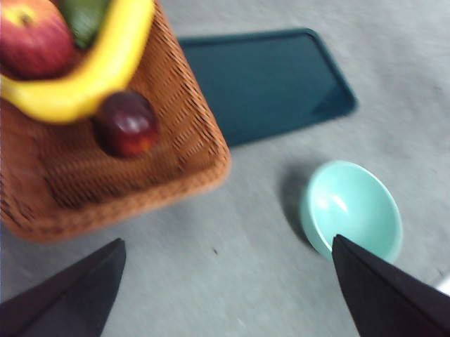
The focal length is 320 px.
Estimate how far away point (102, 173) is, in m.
0.32
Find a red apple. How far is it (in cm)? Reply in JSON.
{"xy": [34, 38], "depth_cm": 27.8}
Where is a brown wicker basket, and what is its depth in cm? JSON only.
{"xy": [179, 140], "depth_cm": 35.0}
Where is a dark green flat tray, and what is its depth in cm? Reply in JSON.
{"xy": [264, 81], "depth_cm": 45.4}
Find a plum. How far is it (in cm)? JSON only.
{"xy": [126, 124], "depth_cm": 28.7}
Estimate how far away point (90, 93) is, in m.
0.31
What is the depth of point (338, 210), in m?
0.42
